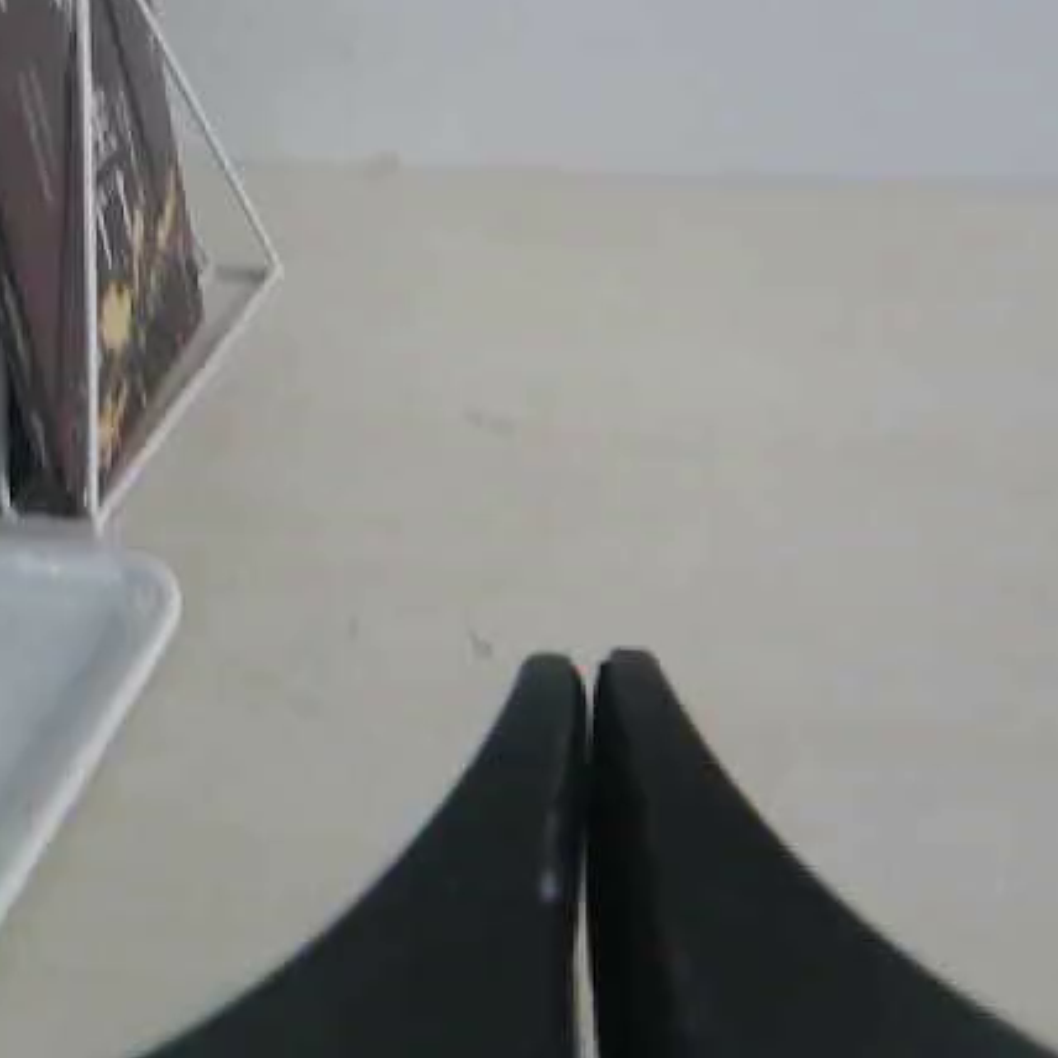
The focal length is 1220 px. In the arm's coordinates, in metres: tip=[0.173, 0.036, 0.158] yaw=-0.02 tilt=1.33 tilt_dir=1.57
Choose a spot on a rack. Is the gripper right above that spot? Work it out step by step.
Rack: pixel (90, 196)
Spot straight below the gripper: below the image
Error right in the image ≈ -0.171 m
Error up in the image ≈ 0.304 m
Image right, in the arm's axes = (cos(yaw), sin(yaw)) = (cos(-0.02), sin(-0.02)) = (1.000, -0.020)
Image up, in the arm's axes = (-sin(yaw), cos(yaw)) = (0.020, 1.000)
Move = error right × image right + error up × image up = -0.171 × (1.000, -0.020) + 0.304 × (0.020, 1.000) = (-0.165, 0.307) m
New position = tip + move = (0.173, 0.036) + (-0.165, 0.307) = (0.008, 0.343) m
Length of the move = √((-0.165)² + 0.307²) = 0.349 m
Lined up (within 0.02 m)? 0.349 ≥ 0.02, so no
